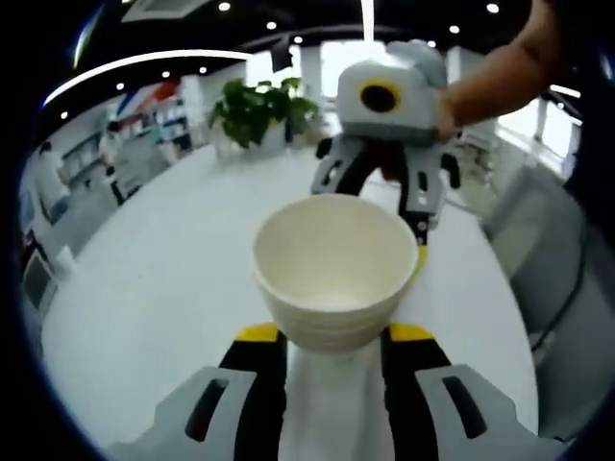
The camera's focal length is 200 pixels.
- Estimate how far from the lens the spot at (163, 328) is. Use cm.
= 18.0
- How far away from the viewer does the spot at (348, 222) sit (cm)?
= 10.8
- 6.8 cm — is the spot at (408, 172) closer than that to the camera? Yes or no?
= No
